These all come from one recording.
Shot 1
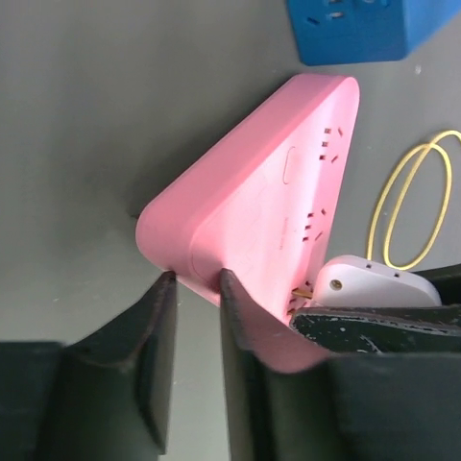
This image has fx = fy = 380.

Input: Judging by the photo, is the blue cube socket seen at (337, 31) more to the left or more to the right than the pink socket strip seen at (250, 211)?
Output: right
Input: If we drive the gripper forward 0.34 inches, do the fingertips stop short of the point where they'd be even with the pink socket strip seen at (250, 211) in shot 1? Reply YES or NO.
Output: YES
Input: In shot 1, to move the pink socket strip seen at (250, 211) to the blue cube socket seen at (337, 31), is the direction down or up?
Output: up
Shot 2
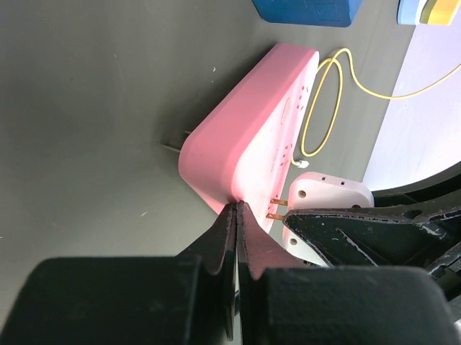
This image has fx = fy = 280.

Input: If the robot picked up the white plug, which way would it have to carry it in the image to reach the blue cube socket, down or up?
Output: up
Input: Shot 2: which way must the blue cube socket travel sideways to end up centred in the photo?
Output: left
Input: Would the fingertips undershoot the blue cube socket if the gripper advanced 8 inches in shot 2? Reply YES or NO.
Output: NO
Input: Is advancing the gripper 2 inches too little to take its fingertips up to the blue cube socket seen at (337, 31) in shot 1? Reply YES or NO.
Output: YES
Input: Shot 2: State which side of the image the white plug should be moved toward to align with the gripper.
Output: left
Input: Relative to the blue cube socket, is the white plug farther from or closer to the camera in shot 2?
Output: farther
